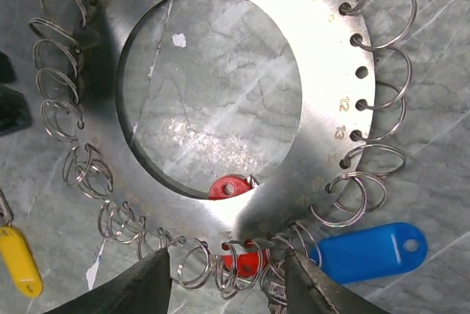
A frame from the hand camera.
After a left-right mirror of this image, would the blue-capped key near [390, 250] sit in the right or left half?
left

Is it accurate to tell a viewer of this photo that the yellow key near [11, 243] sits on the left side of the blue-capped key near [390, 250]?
yes

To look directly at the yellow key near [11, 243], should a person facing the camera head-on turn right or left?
right

